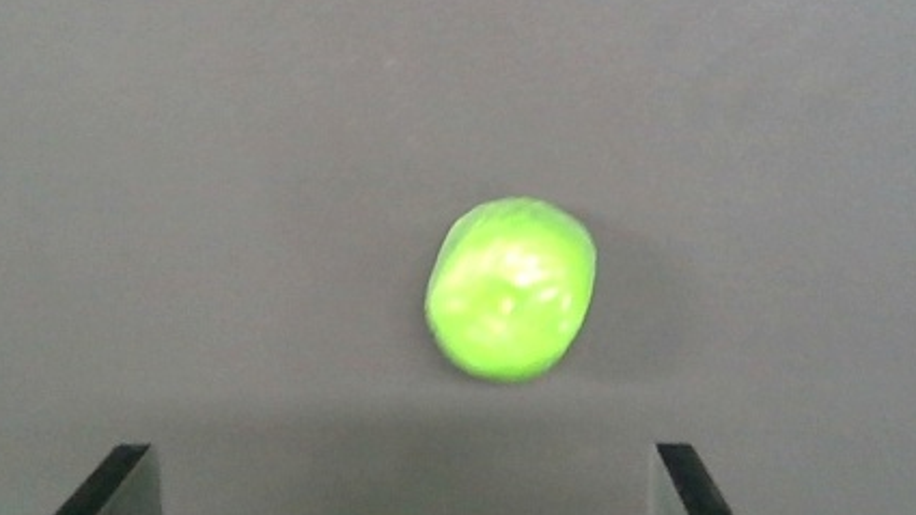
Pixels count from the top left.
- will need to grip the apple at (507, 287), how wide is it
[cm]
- 6.3 centimeters
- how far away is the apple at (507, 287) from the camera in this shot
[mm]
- 320 millimeters
